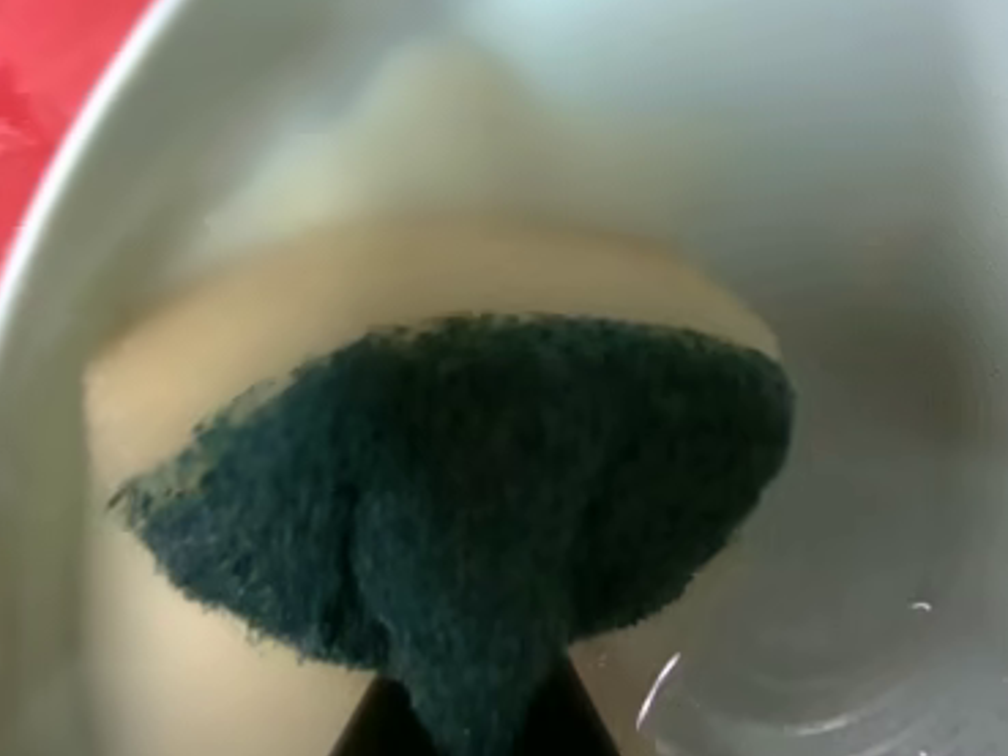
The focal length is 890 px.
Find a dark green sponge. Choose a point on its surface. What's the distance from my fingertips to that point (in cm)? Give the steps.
Where the fingertips would meet: pixel (473, 684), depth ≈ 9.5 cm
Dark green sponge: pixel (465, 495), depth ≈ 7.4 cm
Forward = object depth - fingertip depth = 7.4 - 9.5 = -2.1 cm
Right of the fingertips ≈ 0.0 cm
Down from the fingertips ≈ -2.3 cm
Total distance = √(forward² + right² + down²) = √((-2.1)² + 0.0² + (-2.3)²) = 3.1 cm
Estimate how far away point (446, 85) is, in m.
0.084
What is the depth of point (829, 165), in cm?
9.3
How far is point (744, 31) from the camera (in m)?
0.087
